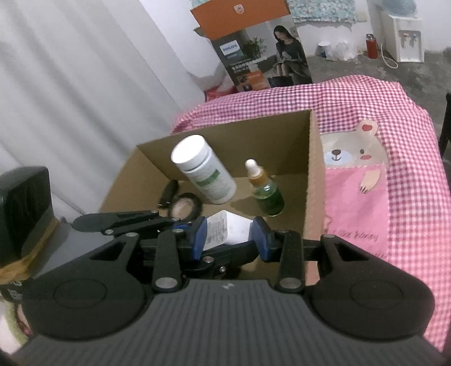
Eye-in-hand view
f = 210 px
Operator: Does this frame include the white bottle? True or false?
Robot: True
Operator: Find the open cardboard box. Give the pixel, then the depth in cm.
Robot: [314, 168], 18.1 cm
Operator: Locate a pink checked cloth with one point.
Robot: [366, 112]
